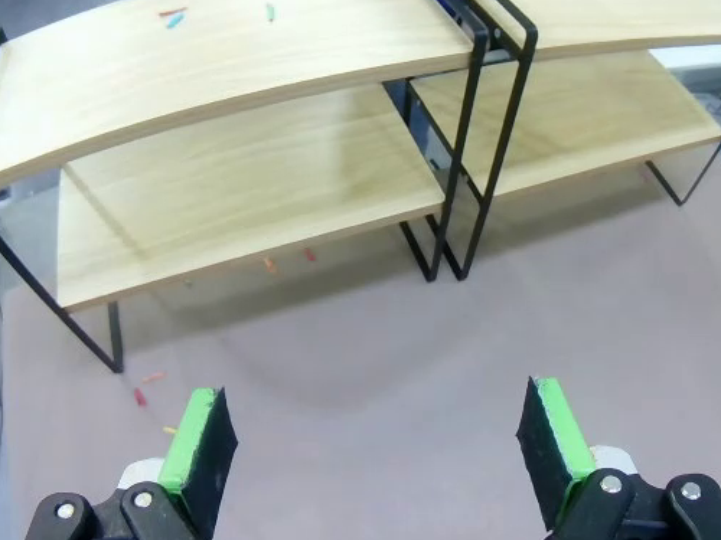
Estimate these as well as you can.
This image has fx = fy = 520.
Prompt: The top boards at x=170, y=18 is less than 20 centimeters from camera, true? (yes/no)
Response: No.

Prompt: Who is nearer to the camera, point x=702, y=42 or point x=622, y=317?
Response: Point x=702, y=42.

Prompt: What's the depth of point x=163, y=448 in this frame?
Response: About 54.0 centimeters.

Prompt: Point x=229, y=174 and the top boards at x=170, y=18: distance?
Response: About 18.5 centimeters.

